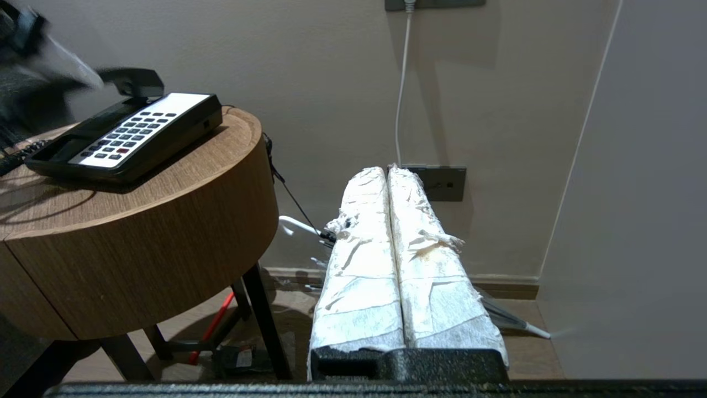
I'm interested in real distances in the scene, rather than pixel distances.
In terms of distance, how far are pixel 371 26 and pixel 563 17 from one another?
0.327m

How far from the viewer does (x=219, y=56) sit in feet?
2.316

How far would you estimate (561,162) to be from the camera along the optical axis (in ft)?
2.464

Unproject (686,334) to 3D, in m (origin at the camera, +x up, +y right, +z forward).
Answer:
(-0.164, 0.420, 0.443)

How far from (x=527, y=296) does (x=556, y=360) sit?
0.597 ft

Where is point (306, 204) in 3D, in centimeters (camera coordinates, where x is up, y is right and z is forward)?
(-0.5, -12.1, 90.8)

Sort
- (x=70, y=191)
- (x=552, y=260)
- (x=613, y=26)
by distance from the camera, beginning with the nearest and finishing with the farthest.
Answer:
1. (x=70, y=191)
2. (x=613, y=26)
3. (x=552, y=260)

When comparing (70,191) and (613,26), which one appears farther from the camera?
(613,26)

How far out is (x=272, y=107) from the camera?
757 mm

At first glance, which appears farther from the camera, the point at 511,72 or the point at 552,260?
the point at 552,260

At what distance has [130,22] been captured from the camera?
0.684 metres

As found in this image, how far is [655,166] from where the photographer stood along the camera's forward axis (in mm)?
491

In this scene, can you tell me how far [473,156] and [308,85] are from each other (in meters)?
0.379

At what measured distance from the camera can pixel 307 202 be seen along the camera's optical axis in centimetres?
90.2

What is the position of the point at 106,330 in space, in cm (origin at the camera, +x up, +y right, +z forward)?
(-15.1, -29.5, 42.1)

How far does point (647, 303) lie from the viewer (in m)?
0.517

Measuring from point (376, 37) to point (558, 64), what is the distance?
335 mm

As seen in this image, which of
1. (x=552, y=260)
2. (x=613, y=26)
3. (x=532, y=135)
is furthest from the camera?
(x=552, y=260)

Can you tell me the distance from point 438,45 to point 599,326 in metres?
0.597

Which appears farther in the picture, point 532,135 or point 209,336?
point 209,336

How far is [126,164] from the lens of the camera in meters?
0.410

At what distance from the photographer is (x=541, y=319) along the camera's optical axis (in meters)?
0.945

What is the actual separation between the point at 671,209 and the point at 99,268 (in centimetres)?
70.0
